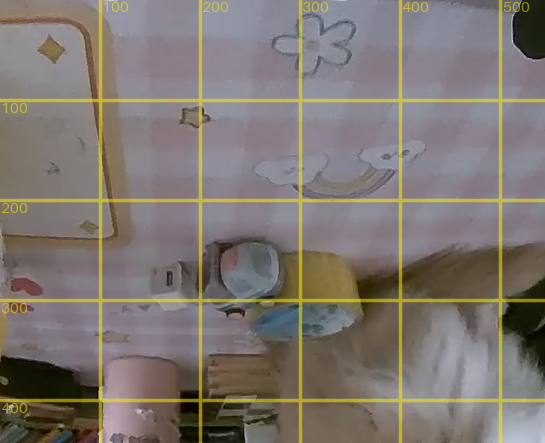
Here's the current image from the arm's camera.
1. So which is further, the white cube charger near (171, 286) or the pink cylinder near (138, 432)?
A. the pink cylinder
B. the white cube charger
A.
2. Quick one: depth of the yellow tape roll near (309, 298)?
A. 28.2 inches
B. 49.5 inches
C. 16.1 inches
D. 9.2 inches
C.
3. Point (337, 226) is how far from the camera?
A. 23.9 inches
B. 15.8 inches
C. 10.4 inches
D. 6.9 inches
B.
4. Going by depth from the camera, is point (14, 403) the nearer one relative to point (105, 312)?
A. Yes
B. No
B.
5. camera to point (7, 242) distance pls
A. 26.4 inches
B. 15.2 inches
B.
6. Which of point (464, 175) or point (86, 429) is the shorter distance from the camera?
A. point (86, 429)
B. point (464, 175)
B.
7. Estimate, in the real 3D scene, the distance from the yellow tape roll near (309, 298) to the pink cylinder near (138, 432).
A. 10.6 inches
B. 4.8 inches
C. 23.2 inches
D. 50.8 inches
A.
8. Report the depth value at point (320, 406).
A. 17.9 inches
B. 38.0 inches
A.
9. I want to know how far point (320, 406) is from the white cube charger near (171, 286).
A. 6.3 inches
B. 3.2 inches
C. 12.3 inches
A.
